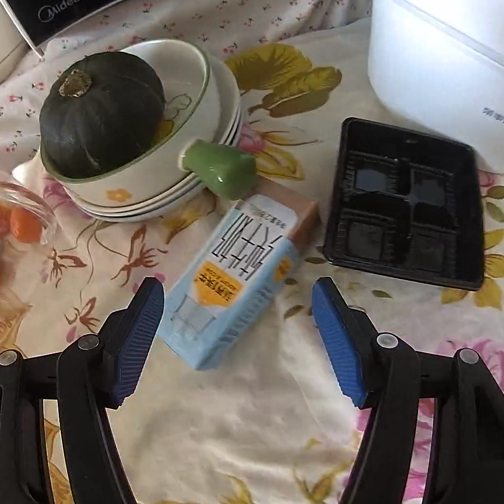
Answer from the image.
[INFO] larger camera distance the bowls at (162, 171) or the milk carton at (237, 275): The bowls
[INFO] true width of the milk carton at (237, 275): 0.053 meters
